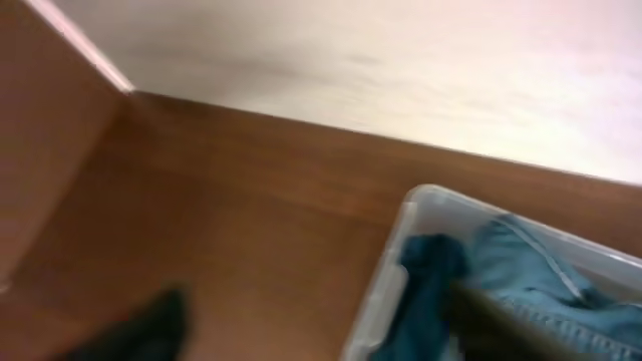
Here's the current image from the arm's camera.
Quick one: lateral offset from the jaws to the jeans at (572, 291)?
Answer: 234 millimetres to the right
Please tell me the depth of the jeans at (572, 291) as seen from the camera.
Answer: ~301 millimetres
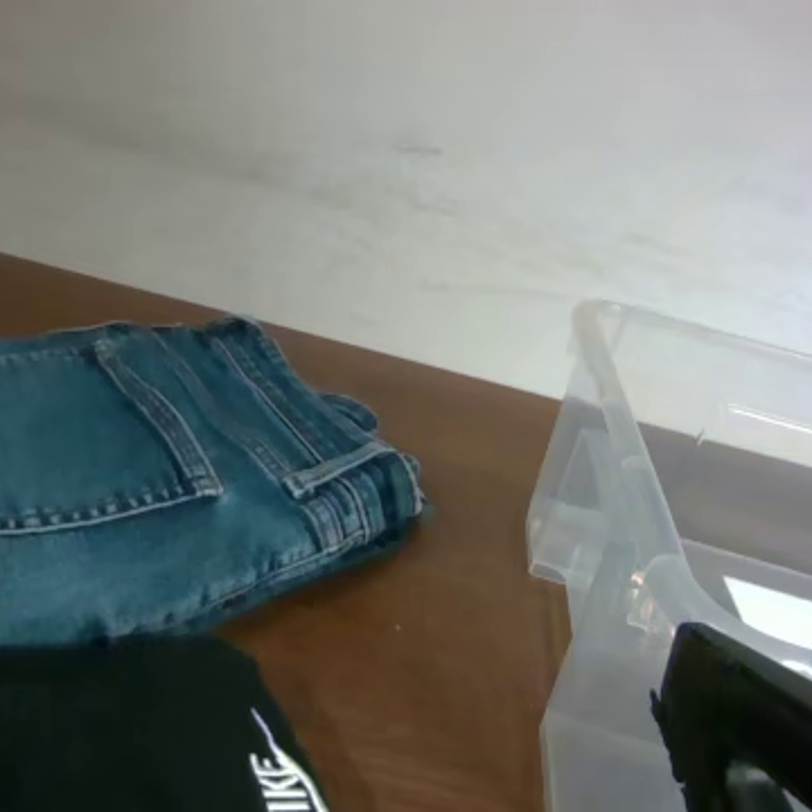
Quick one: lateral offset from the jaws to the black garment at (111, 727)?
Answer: 68 millimetres to the left
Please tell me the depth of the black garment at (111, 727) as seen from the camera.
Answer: ~242 millimetres
